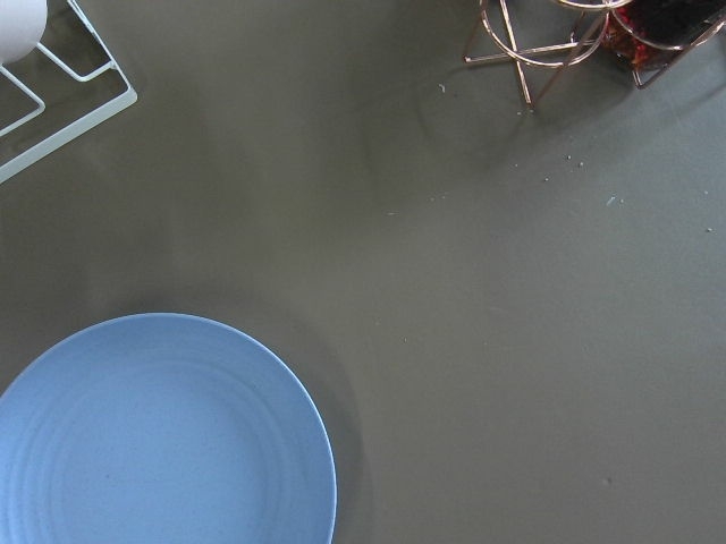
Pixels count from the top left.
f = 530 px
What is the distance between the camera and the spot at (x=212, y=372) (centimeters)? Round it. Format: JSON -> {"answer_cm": 35}
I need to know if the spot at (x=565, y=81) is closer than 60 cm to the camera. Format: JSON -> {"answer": true}
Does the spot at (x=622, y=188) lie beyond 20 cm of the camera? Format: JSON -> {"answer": true}
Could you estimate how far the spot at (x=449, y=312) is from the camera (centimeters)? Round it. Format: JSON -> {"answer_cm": 37}
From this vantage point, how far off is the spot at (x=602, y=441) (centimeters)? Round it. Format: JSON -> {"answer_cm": 36}
